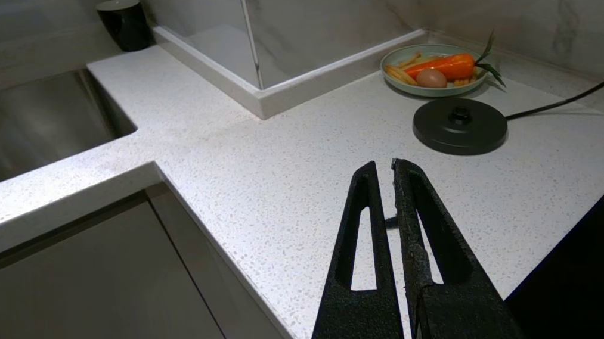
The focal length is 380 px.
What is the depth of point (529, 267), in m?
0.381
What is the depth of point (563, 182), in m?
0.472
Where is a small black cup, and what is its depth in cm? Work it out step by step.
Position in the image: (121, 14)
Opposite edges: (107, 31), (145, 17)
Size in pixels = sqrt((145 - 107)^2 + (31 - 17)^2) = 40 px
Real size: about 8.4 cm
Depth = focal length * real size / size in pixels = 380 * 8.4 / 40 = 79.8 cm
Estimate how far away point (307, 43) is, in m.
0.614
